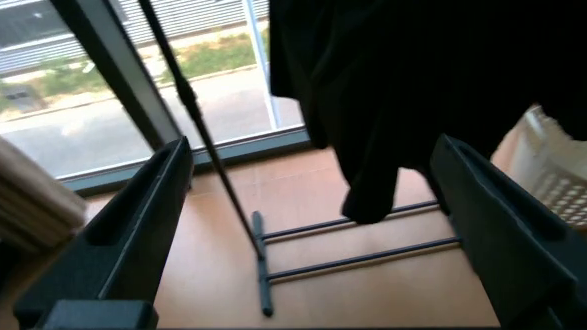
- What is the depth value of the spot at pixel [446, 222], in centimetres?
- Estimated at 126.0 centimetres.
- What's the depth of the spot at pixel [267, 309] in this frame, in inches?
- It's about 45.9 inches away.
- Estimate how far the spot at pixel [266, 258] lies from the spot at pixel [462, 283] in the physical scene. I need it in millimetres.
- 712 millimetres
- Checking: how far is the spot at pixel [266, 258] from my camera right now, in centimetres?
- I'd say 131.4 centimetres.
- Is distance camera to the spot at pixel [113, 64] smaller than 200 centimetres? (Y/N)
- Y.
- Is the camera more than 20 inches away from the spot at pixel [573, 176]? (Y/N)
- Y.
